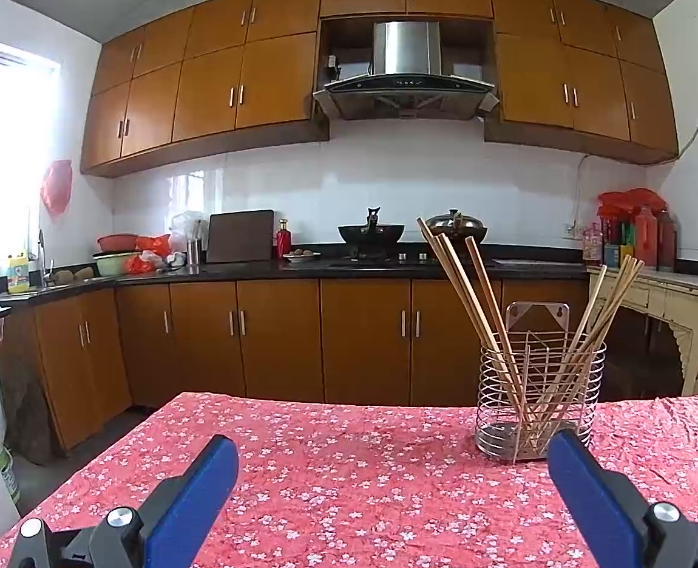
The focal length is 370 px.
Input: Can you tell how far the spot at pixel (687, 178) is from the camera?
A. 200 cm B. 61 cm C. 135 cm D. 91 cm
Output: C
Input: Which is the closer of the two, the spot at pixel (459, 336) or the spot at pixel (425, 168)?
A. the spot at pixel (459, 336) B. the spot at pixel (425, 168)
Output: A
Input: i need the depth for the spot at pixel (567, 141)
A. 361 cm B. 1657 cm C. 168 cm D. 773 cm
Output: C
Input: What is the true 3D distance from the spot at pixel (276, 494) to the spot at pixel (567, 141)?
A. 134 cm B. 209 cm
Output: B
Input: Depth of the spot at pixel (276, 494) from the viewer?
A. 31 cm B. 150 cm C. 14 cm D. 68 cm
Output: A
